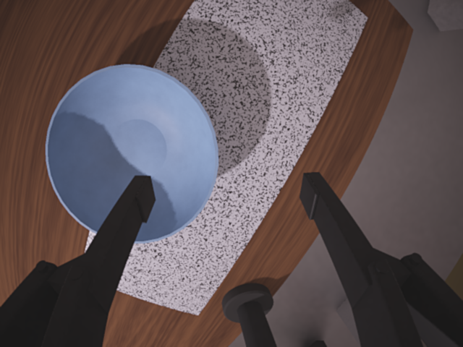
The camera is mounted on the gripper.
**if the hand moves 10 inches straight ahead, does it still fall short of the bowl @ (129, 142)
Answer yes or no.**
no

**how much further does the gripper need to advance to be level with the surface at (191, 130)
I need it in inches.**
5.7 inches

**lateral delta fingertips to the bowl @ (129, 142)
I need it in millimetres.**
116 millimetres to the left

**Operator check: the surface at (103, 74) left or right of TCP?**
left

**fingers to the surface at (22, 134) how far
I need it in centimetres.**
32.0 centimetres

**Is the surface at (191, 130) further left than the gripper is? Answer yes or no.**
yes

